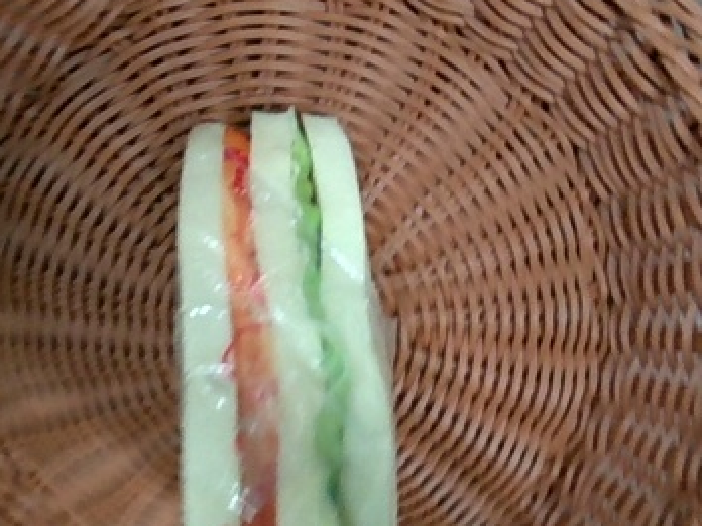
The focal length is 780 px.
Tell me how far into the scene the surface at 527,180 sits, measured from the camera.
25.6 cm
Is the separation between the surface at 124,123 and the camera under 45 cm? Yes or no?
yes
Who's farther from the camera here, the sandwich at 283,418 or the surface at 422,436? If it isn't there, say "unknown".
the surface at 422,436
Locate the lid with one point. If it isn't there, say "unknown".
unknown
